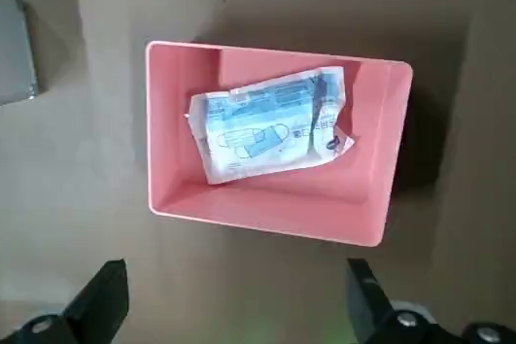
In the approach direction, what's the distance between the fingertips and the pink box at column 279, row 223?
about 0.355 m

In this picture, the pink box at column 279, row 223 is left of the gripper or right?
right

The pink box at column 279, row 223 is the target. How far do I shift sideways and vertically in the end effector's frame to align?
right 0.033 m and down 0.116 m

